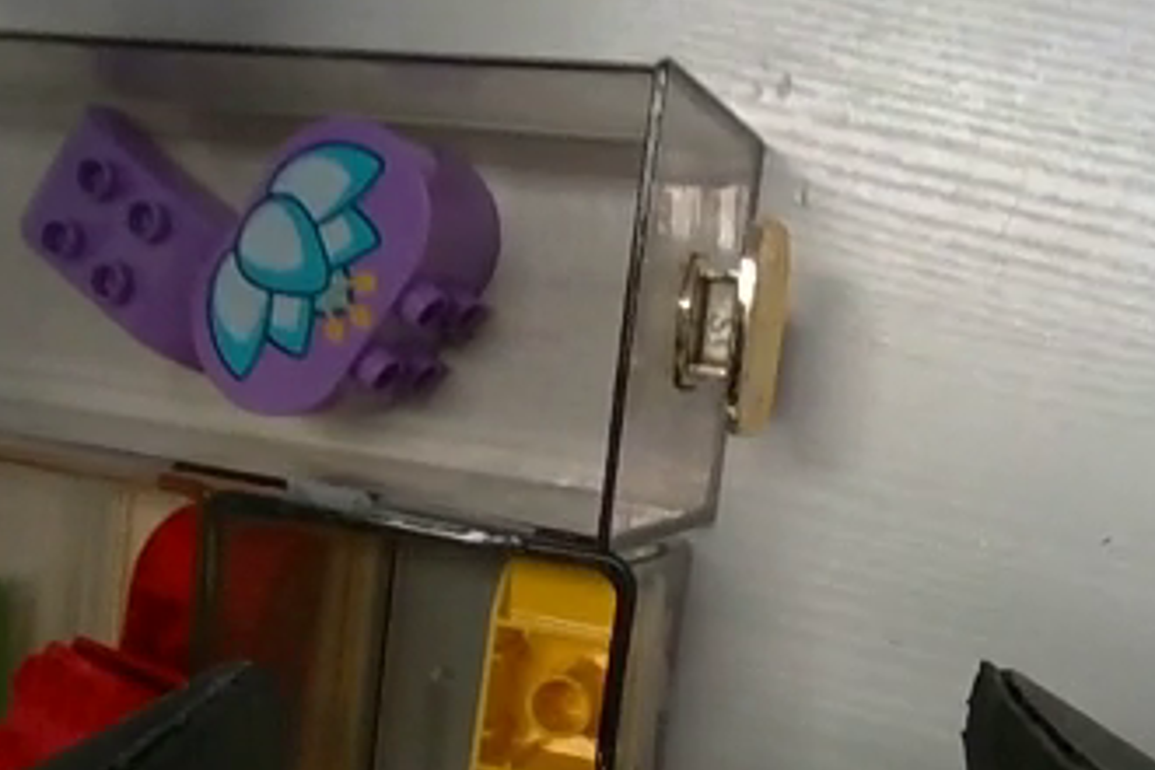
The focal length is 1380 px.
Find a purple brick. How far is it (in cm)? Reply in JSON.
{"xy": [124, 222], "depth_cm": 29.5}
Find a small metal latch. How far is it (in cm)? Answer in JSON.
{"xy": [729, 302], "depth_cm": 24.7}
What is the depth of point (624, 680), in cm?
23.2
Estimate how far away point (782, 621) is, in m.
0.284
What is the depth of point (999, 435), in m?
0.268
